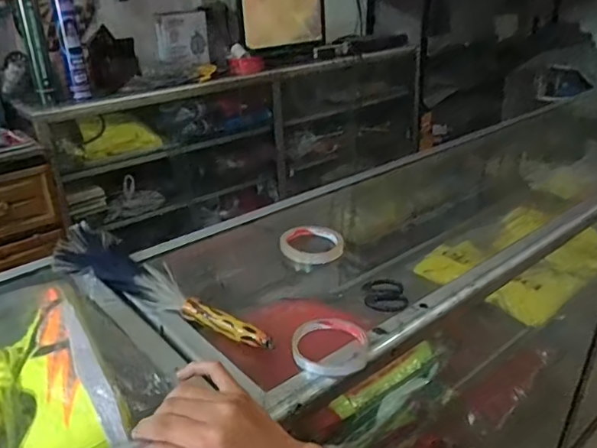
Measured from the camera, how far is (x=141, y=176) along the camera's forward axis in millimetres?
1992

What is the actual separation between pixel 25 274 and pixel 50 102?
4.100 ft

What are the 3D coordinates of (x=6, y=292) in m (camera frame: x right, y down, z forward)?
(-0.386, 0.090, 0.680)

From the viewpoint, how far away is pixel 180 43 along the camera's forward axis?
217.5 centimetres

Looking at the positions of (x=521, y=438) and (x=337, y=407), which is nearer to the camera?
(x=337, y=407)

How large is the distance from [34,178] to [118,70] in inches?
21.96

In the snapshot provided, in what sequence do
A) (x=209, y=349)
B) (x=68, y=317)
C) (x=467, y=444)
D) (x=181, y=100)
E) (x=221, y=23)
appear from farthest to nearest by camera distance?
1. (x=221, y=23)
2. (x=181, y=100)
3. (x=467, y=444)
4. (x=209, y=349)
5. (x=68, y=317)

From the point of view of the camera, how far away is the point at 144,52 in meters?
2.077

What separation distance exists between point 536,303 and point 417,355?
39.4cm

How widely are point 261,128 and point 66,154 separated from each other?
844mm

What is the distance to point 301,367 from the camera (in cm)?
55.9

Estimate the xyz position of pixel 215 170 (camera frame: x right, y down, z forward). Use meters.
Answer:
(-0.387, -0.249, 2.446)

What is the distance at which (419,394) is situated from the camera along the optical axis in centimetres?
72.2

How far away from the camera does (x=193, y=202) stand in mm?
2263

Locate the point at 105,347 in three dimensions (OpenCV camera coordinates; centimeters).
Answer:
(-16.7, 10.6, 44.7)

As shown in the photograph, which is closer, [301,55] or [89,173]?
[89,173]

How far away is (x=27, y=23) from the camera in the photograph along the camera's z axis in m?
1.649

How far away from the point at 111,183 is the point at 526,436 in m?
1.569

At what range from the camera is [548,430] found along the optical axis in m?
1.513

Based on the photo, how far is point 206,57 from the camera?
2.290 meters

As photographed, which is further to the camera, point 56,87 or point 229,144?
point 229,144

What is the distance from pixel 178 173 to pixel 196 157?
153 millimetres

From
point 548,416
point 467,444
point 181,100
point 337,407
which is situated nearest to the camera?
point 337,407
